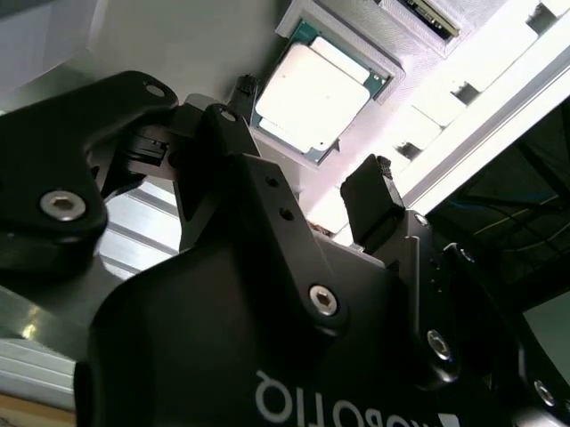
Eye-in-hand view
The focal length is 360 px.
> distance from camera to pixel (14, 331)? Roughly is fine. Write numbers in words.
Six centimetres
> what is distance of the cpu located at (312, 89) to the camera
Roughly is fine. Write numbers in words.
Sixteen centimetres
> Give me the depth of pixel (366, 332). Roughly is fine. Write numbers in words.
Eight centimetres
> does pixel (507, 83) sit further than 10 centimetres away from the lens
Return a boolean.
True
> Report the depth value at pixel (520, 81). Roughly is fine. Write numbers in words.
Seventeen centimetres
